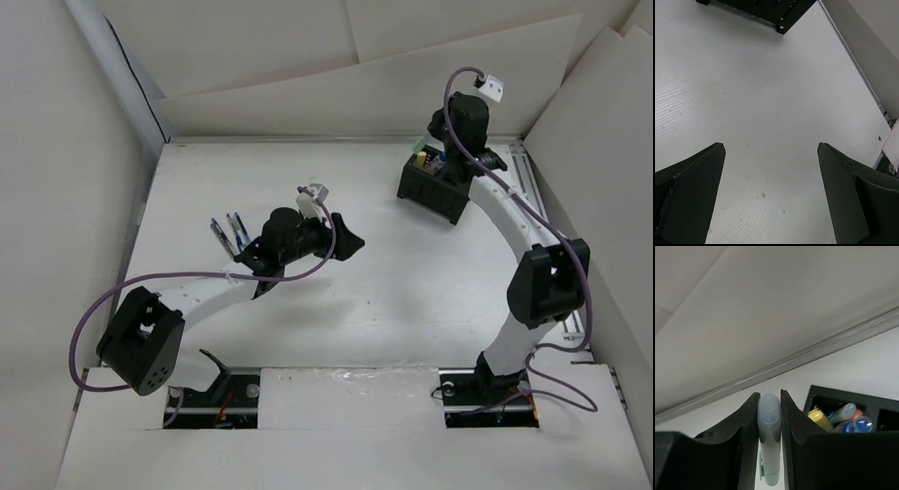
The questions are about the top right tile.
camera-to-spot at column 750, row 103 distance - 34.4 centimeters
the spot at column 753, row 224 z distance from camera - 28.7 centimeters
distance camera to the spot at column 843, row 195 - 9.2 centimeters
